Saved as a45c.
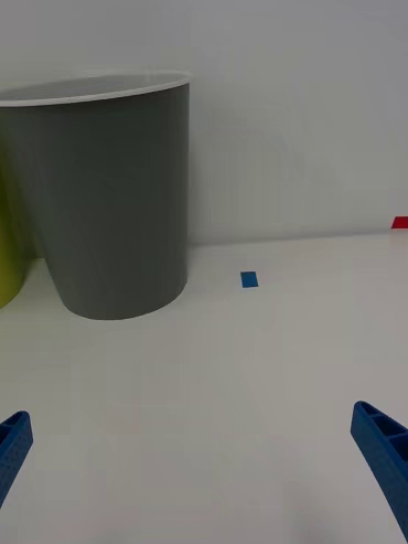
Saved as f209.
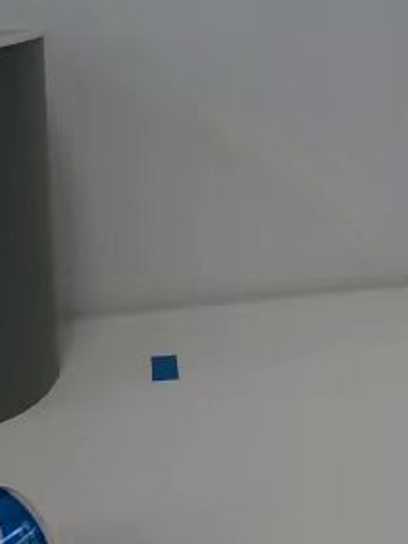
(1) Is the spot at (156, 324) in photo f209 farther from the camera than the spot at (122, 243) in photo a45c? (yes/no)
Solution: Yes.
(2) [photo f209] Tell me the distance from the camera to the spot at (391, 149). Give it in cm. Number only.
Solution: 63.0
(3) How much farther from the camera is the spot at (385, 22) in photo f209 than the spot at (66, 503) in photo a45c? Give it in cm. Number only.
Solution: 31.2
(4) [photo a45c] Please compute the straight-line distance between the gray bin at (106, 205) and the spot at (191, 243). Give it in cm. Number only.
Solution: 24.6
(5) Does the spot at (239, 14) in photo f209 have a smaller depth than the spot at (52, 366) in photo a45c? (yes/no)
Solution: No.
